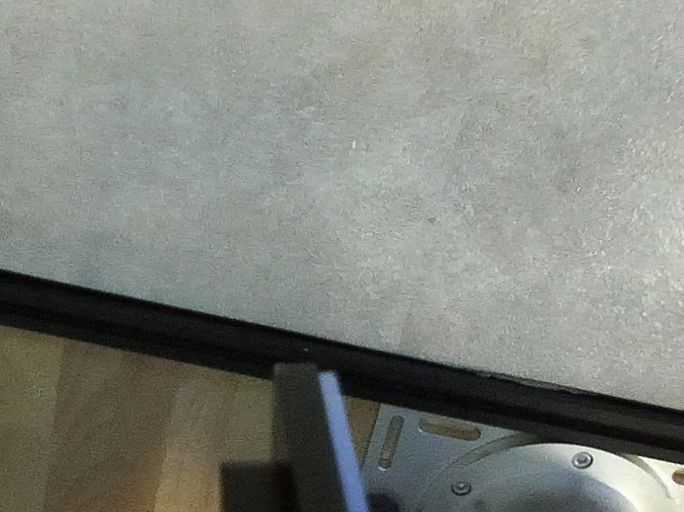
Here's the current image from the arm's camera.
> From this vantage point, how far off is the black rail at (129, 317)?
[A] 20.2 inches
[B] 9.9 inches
[A]
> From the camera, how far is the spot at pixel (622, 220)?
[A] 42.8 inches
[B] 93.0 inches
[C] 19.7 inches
[C]
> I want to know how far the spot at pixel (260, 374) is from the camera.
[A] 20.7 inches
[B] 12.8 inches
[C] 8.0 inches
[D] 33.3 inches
[A]
